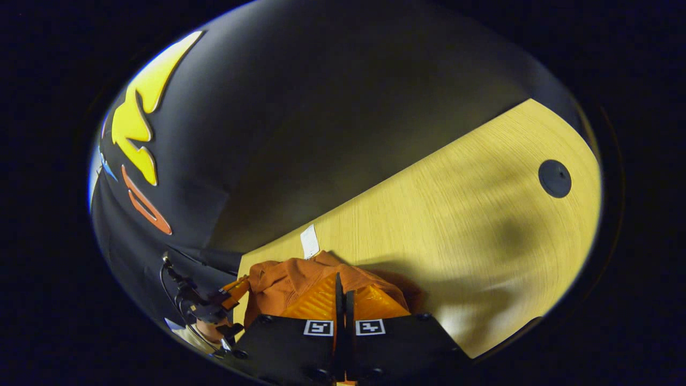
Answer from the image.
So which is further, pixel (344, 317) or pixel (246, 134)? Pixel (246, 134).
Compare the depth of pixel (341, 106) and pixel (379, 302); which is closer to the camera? Pixel (379, 302).
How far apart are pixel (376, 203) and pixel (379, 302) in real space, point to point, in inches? 8.2 inches.
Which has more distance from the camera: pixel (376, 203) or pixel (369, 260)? Pixel (376, 203).
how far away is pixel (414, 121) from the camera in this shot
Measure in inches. 7.2 inches.
